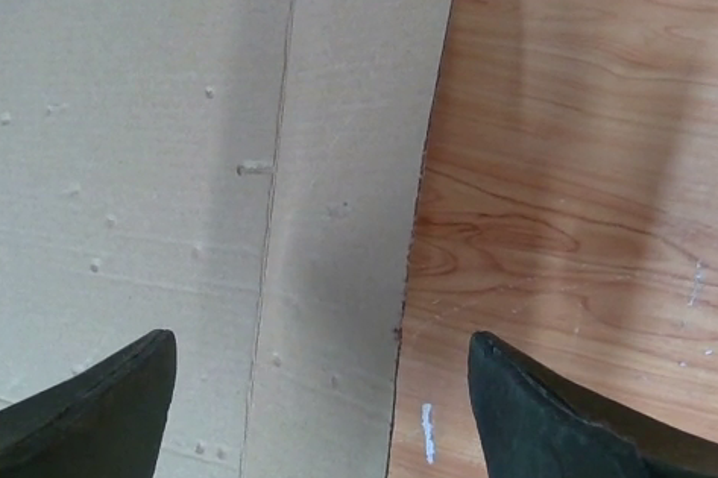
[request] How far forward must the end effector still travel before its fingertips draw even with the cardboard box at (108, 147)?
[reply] 8.4 centimeters
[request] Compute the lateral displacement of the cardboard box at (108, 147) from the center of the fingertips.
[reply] left by 7.0 centimeters
